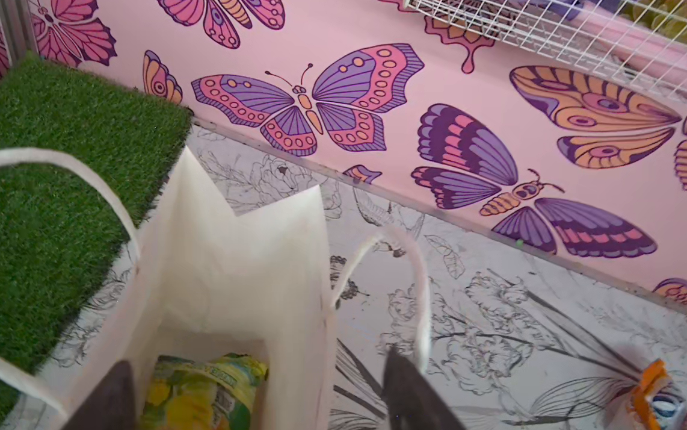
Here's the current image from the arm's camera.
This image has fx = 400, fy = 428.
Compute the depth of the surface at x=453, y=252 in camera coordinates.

0.63 m.

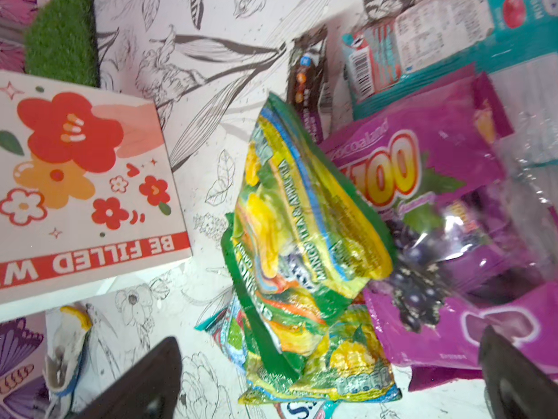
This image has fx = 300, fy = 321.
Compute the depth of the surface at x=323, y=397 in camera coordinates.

0.24 m.

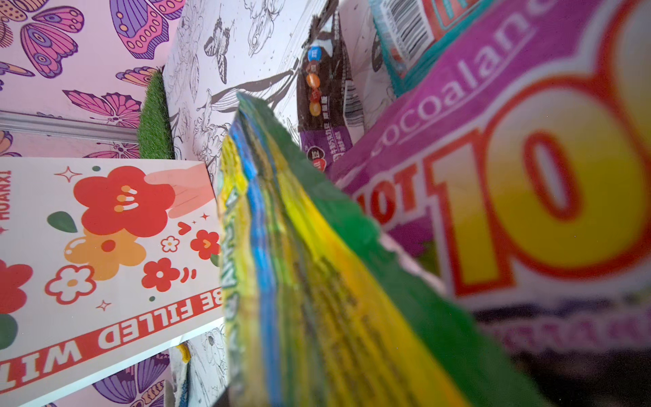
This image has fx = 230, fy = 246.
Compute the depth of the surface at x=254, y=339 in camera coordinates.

0.06 m.

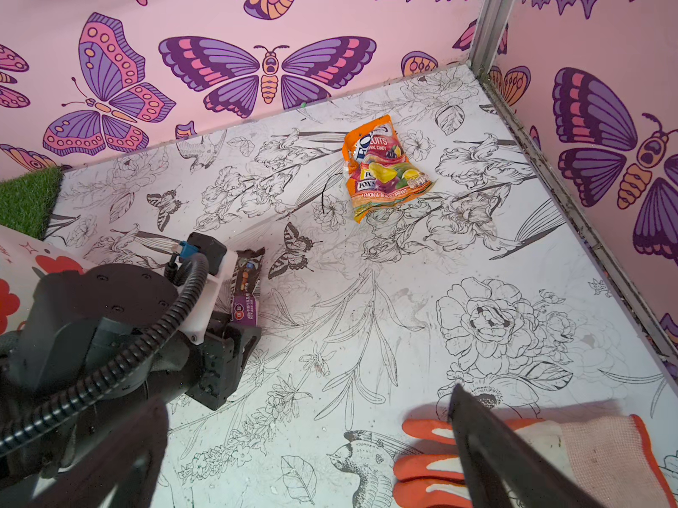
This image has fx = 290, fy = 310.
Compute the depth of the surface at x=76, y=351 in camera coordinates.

0.14 m.

